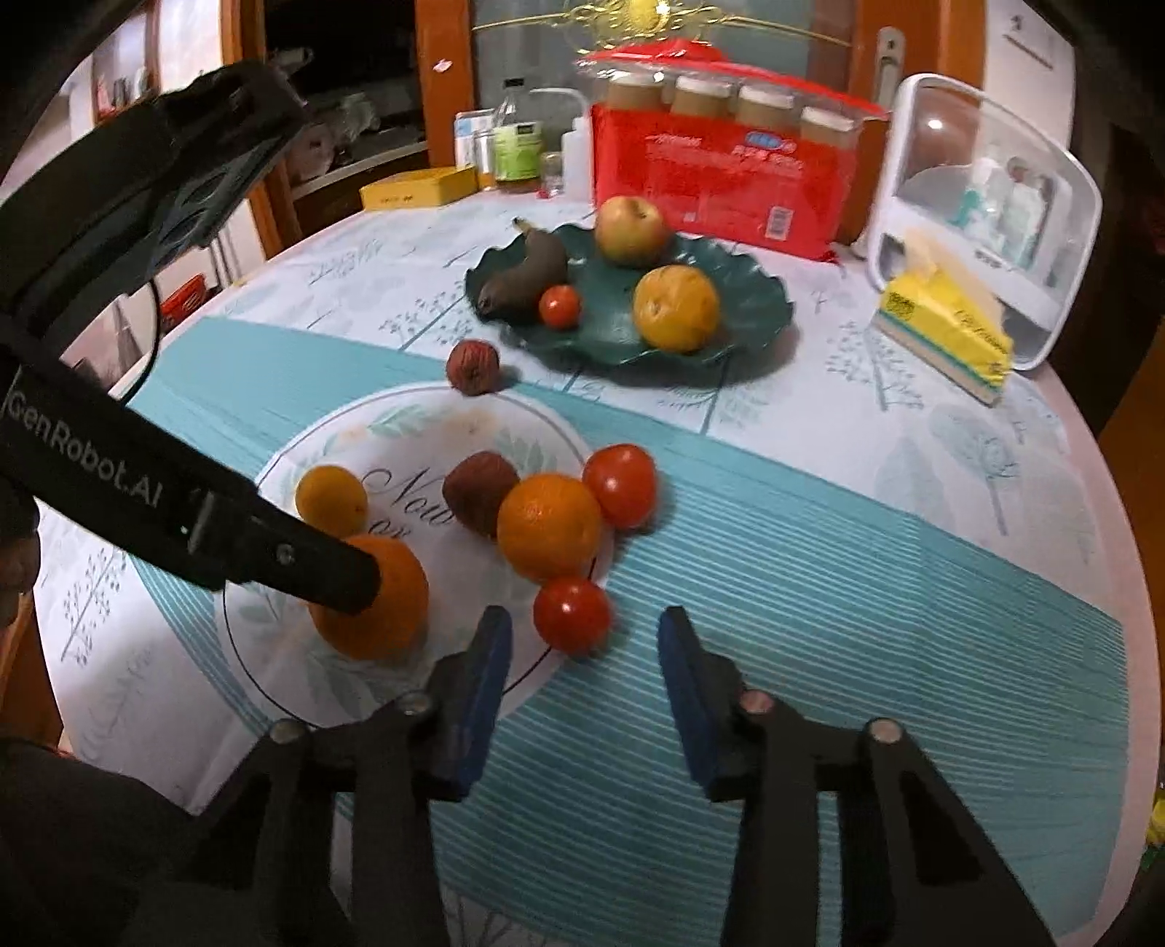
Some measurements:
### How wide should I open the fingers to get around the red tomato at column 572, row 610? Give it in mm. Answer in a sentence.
Side to side, the width of the red tomato at column 572, row 610 is about 27 mm.

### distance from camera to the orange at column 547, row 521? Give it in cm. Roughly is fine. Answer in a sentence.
The orange at column 547, row 521 appears at a camera distance of 15 cm.

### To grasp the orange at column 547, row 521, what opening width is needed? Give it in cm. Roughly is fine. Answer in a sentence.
Side to side, the width of the orange at column 547, row 521 is about 4 cm.

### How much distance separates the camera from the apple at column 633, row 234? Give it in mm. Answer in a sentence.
Along the camera's viewing axis, the apple at column 633, row 234 is 311 mm out.

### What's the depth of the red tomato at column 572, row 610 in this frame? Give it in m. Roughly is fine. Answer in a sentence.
In this image, the depth of the red tomato at column 572, row 610 is roughly 0.14 m.

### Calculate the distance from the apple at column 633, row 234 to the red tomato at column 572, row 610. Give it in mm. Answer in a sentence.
The real-world distance between the apple at column 633, row 234 and the red tomato at column 572, row 610 is approximately 304 mm.

